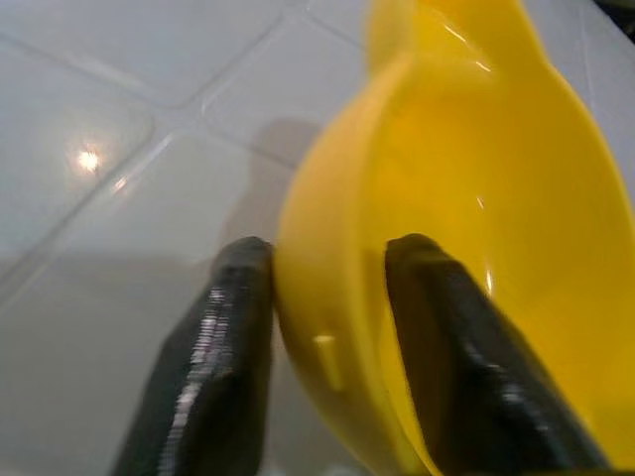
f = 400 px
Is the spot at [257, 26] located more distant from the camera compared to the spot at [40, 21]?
Yep.
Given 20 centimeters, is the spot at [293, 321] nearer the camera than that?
Yep.
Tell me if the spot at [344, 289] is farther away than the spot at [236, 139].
Nope.
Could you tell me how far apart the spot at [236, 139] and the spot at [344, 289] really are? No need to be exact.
9 centimeters.
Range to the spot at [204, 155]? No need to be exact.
13 centimeters.
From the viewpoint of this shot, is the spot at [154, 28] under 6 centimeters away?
Nope.
